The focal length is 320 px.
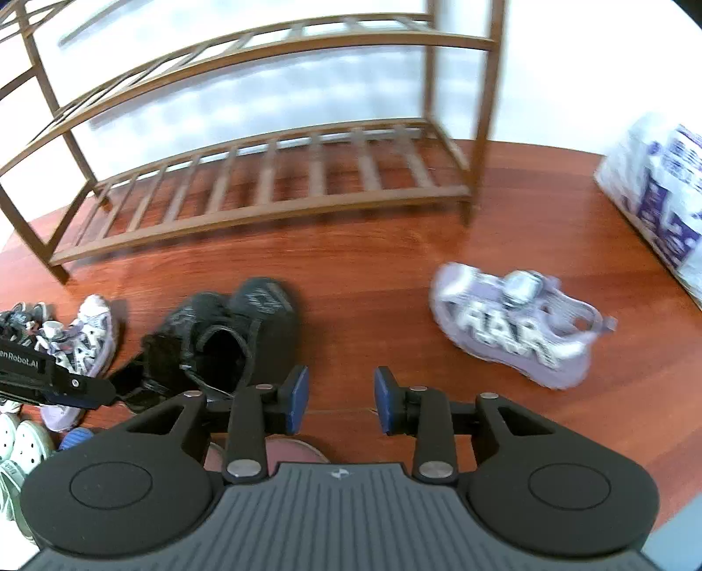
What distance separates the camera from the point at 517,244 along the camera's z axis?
40.1 centimetres

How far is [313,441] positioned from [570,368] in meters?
0.261

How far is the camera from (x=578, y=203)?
1.476ft

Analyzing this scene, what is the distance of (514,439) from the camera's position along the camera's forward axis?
0.062m

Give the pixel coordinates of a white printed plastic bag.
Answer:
[658,198]

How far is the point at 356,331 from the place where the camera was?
34.4 cm

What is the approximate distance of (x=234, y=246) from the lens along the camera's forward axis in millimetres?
435

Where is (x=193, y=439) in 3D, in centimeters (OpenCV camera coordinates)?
(-3.7, 3.6, 6.9)

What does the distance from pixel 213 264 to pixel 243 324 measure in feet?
0.653

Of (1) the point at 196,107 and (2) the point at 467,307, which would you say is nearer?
(2) the point at 467,307

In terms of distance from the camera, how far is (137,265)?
1.422 feet

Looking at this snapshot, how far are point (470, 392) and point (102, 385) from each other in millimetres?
320

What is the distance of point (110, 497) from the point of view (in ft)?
0.127

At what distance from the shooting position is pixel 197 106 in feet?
1.584

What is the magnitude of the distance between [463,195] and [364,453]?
1.054 feet

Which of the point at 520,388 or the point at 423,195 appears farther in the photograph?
the point at 423,195

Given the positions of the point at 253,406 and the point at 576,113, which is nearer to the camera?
the point at 253,406

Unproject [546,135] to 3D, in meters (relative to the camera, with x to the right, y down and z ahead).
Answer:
(0.435, -0.339, 0.539)
